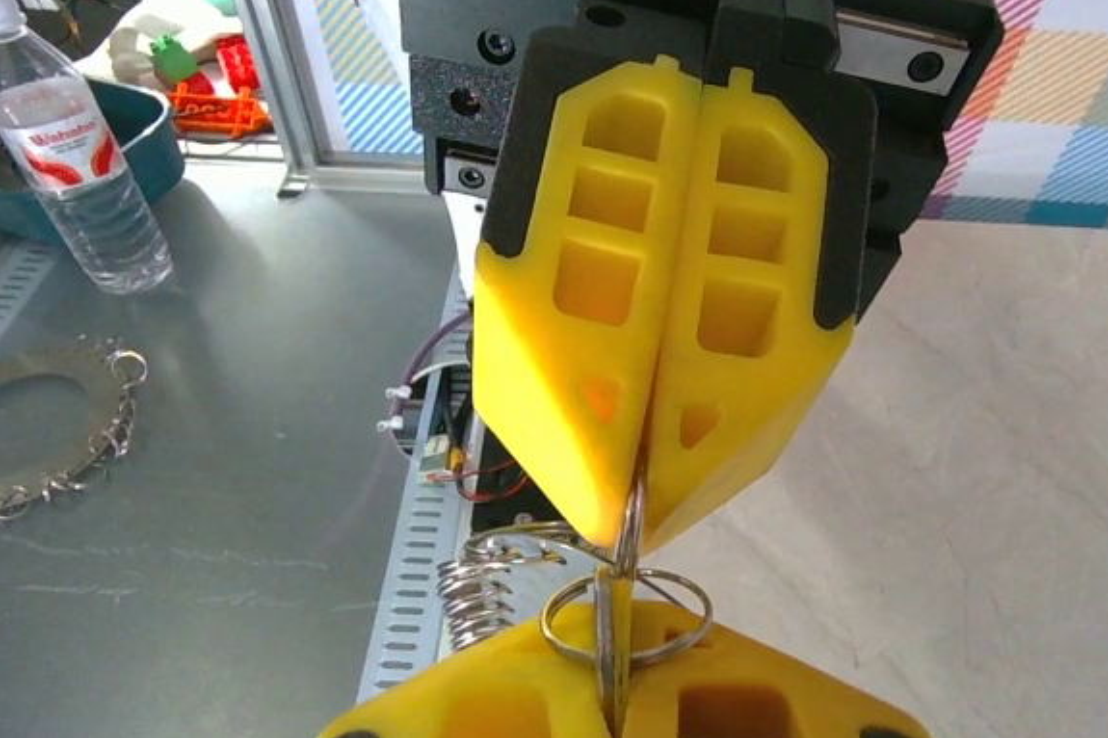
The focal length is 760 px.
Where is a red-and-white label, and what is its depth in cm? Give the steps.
Pixel: (76, 151)
Endpoints: (57, 122), (71, 186)
Size in pixels = sqrt((71 - 57)^2 + (186 - 122)^2) = 66 px
Actual size ≈ 4.4 cm
Depth = focal length * actual size / size in pixels = 760 * 4.4 / 66 = 50.7 cm
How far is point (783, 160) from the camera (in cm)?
10.6
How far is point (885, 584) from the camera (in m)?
0.480
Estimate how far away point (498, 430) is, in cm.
11.2
